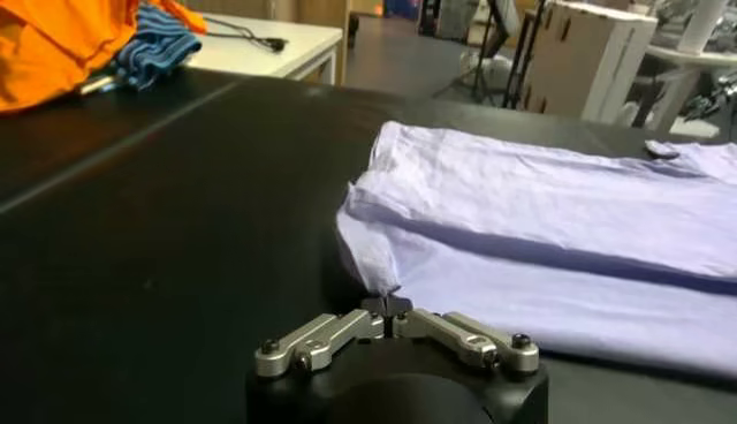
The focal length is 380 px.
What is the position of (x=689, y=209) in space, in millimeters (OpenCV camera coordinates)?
(298, -4, 348)

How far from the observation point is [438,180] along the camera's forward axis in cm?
34.7

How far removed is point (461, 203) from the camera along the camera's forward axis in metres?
0.32

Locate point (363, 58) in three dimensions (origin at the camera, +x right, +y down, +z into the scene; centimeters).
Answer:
(-6.8, -184.4, 450.3)

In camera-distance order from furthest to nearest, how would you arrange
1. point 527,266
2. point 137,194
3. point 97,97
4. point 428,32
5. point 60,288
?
point 428,32
point 97,97
point 137,194
point 527,266
point 60,288

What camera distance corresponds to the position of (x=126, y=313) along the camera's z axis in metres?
0.21

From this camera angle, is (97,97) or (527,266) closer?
(527,266)

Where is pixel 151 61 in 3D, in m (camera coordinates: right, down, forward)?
(-0.304, -0.211, 0.524)

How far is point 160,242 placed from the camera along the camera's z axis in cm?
26.2

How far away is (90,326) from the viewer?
199 mm

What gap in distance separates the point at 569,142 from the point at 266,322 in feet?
1.43

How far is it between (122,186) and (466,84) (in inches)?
152.50

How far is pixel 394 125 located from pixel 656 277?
294mm

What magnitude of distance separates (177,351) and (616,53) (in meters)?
1.35

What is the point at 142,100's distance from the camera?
0.49 meters

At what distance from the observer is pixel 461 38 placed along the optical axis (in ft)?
19.40

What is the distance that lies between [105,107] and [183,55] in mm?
165

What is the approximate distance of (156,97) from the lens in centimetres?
50.3

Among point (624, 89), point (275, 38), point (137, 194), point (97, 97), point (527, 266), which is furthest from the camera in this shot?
point (624, 89)

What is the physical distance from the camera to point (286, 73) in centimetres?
71.8

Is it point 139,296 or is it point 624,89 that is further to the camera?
point 624,89

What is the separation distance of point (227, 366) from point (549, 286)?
21.2cm

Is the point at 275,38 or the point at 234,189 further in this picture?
the point at 275,38
